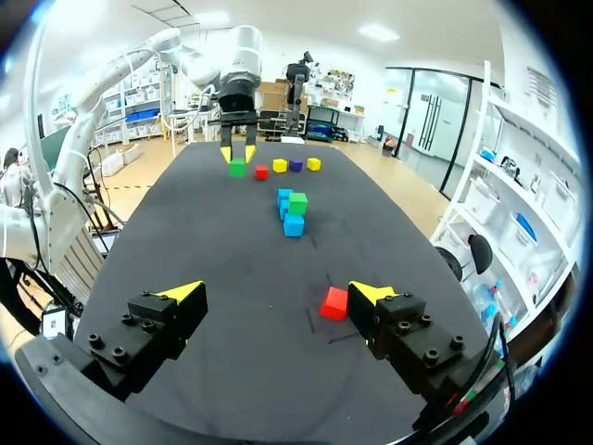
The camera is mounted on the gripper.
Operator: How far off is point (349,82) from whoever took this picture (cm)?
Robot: 381.4 centimetres.
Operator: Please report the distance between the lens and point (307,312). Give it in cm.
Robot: 23.1 centimetres.
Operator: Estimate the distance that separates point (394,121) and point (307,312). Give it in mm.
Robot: 5198 millimetres.
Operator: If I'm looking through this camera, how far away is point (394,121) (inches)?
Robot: 153.6 inches.
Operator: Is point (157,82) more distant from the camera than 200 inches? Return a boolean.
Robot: False
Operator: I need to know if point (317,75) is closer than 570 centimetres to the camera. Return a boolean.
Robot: True
